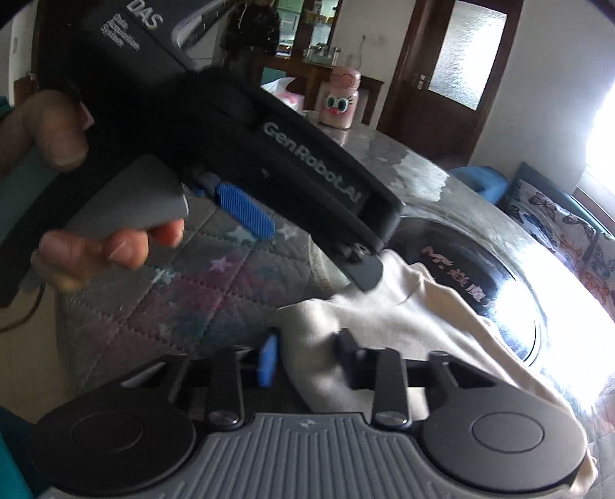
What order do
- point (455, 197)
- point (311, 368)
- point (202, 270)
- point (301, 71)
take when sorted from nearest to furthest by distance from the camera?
point (311, 368) < point (202, 270) < point (455, 197) < point (301, 71)

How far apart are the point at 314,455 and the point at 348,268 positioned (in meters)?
0.097

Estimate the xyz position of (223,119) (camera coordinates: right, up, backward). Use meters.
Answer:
(-0.024, 0.041, -0.070)

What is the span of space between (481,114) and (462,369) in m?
2.171

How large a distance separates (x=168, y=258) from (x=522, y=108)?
6.963 feet

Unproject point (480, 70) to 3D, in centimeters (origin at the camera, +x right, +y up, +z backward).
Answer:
(139.4, 158.6, -157.1)

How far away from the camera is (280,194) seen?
8.7 centimetres

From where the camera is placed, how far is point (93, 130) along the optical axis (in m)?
0.073

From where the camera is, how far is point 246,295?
199 millimetres

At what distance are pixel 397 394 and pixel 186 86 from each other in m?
0.107

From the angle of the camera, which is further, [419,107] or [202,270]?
[419,107]

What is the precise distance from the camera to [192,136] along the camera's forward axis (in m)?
0.077

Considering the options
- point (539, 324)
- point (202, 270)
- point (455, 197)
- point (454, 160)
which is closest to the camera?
point (202, 270)

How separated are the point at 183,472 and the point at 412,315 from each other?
168mm

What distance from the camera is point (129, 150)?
85 mm

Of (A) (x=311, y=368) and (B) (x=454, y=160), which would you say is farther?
(B) (x=454, y=160)

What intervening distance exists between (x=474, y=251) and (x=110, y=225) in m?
0.380

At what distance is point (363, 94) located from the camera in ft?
6.807

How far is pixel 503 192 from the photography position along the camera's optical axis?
133.1cm

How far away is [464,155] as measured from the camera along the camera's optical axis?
1767 mm

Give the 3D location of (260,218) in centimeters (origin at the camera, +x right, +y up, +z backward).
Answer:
(-3.5, 3.5, -20.5)

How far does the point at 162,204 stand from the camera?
0.103 m

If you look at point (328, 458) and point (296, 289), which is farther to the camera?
point (296, 289)
